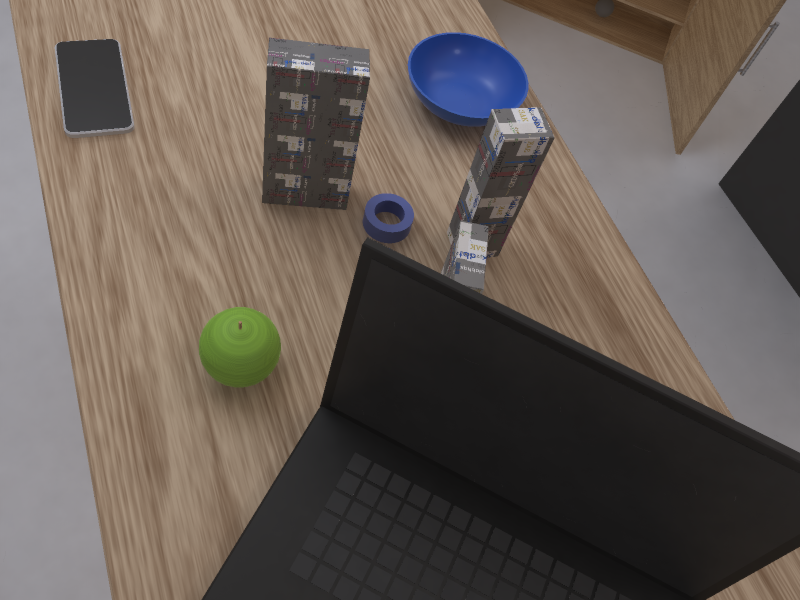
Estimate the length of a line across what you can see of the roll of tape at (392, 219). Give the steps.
True size ~ 5.1 cm
Edge pixels: (364, 212), (411, 224)
Size in pixels = sqrt((411 - 364)**2 + (224 - 212)**2) = 49 px
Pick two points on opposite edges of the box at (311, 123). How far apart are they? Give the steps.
True size ~ 8.7 cm
Edge pixels: (265, 120), (360, 128)
Size in pixels = sqrt((360 - 265)**2 + (128 - 120)**2) = 95 px
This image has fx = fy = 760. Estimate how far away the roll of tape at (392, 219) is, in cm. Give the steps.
Distance = focal length * true size / size in pixels = 760 * 5.1 / 49 = 79.1 cm
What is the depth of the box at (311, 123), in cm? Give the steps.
Distance = focal length * true size / size in pixels = 760 * 8.7 / 95 = 69.6 cm
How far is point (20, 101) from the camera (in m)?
1.792
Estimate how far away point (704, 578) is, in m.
0.602
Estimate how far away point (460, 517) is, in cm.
63.8
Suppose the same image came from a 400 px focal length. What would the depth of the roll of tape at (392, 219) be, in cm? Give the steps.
Distance = focal length * true size / size in pixels = 400 * 5.1 / 49 = 41.6 cm
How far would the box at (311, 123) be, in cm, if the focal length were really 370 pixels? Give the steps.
Distance = focal length * true size / size in pixels = 370 * 8.7 / 95 = 33.9 cm
